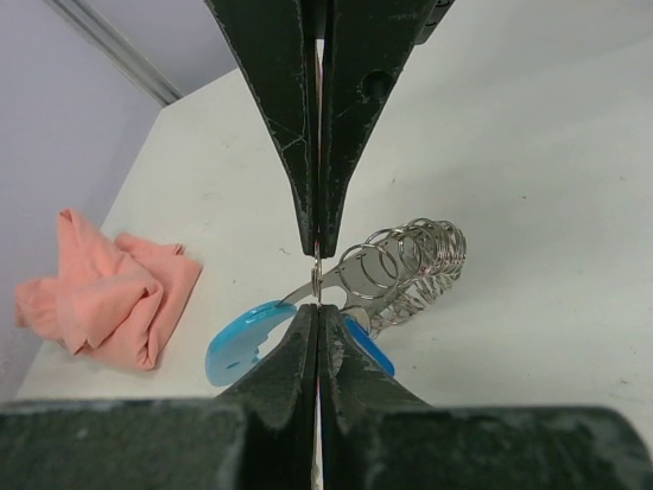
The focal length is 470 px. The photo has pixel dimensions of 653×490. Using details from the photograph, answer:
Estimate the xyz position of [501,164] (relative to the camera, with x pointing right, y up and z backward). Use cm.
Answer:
(12.0, 5.5, -31.8)

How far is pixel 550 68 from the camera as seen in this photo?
0.340 meters

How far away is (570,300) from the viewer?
243 millimetres

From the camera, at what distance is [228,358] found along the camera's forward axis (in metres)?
0.193

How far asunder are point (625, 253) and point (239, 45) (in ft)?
0.747

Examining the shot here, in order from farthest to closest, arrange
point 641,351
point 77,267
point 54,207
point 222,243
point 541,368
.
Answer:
1. point 54,207
2. point 77,267
3. point 222,243
4. point 541,368
5. point 641,351

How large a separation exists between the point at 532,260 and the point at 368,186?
0.509ft

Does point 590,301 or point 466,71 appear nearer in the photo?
point 590,301

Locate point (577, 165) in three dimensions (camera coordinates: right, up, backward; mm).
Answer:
(155, 49, -284)

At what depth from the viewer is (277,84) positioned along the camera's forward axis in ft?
0.379

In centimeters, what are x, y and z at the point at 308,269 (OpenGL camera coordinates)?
(-1.5, -2.0, -37.2)

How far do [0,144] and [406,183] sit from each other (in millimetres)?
559

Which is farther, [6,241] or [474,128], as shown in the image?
[6,241]

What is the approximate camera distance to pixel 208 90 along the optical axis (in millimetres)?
716

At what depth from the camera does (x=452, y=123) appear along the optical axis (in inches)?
14.45

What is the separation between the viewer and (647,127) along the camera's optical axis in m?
0.271

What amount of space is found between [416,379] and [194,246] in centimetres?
30.5

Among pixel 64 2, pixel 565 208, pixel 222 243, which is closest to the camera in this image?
pixel 565 208

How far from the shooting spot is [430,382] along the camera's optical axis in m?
0.263

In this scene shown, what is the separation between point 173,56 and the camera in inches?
30.79

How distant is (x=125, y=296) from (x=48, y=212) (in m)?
0.318

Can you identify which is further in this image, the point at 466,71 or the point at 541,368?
the point at 466,71

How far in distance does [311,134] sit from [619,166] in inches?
8.78
